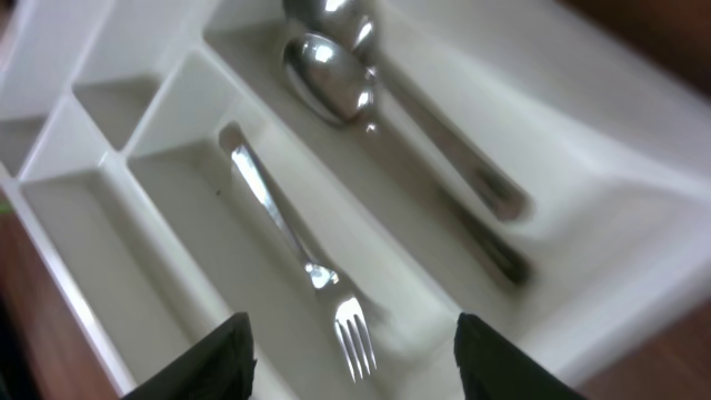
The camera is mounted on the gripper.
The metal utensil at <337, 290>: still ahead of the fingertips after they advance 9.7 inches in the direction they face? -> no
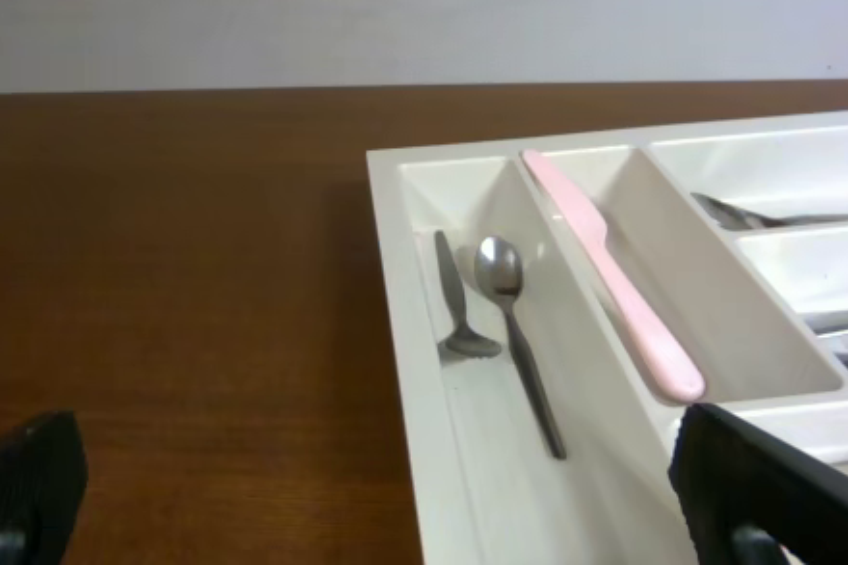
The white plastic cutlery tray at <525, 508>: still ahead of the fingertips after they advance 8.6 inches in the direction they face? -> no
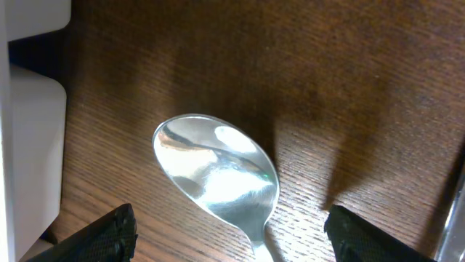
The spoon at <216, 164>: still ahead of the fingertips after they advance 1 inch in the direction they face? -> no
